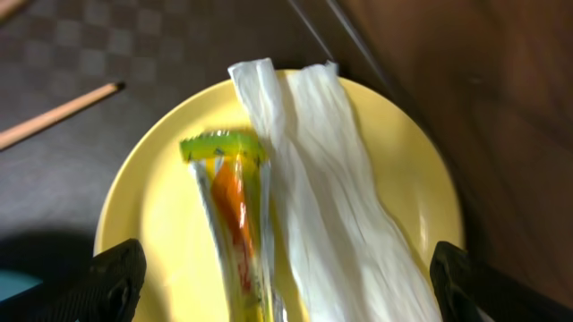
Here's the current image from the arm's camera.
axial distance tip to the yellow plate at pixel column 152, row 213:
5.6 centimeters
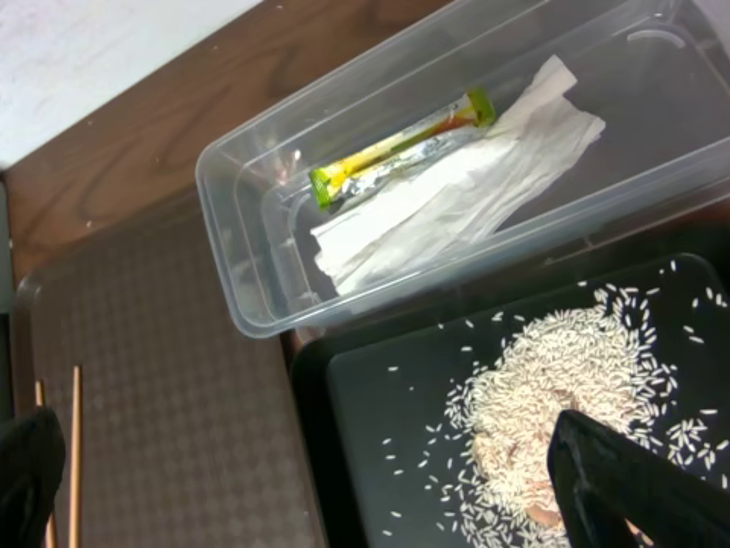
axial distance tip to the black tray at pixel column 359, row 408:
21.1 centimeters
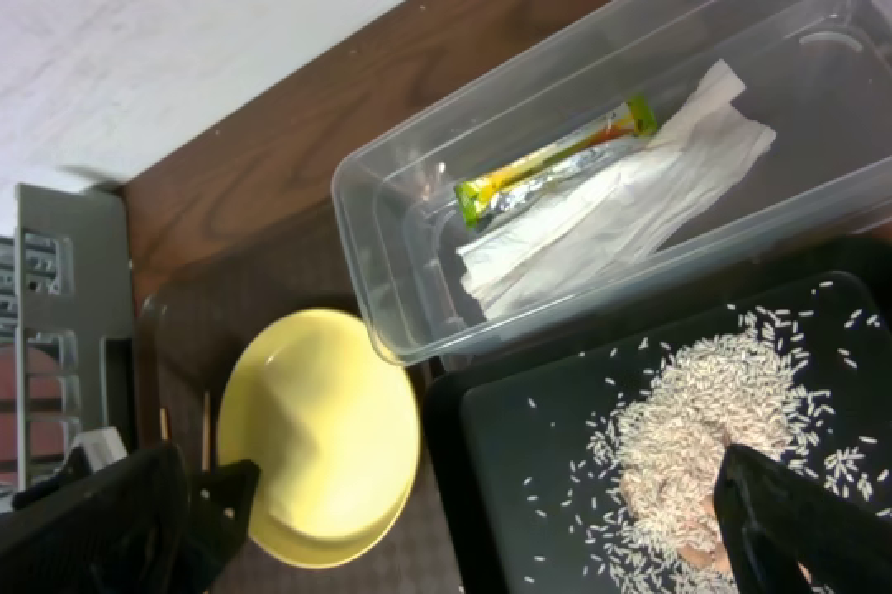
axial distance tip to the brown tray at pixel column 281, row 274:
35.1 centimeters
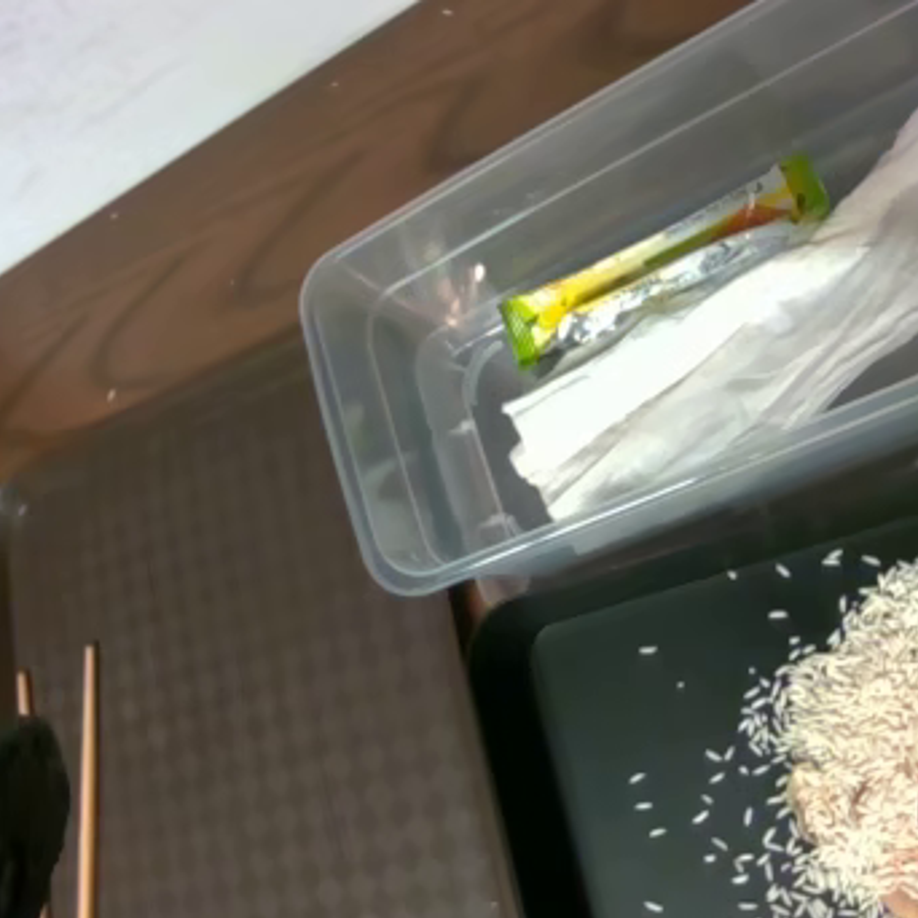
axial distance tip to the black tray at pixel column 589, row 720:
21.1 centimeters
